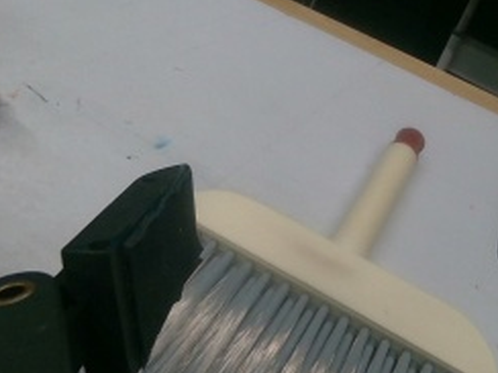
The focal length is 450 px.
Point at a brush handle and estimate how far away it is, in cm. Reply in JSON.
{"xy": [358, 233], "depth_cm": 24.6}
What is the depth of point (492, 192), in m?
0.334
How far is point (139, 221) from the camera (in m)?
0.074
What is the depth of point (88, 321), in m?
0.067
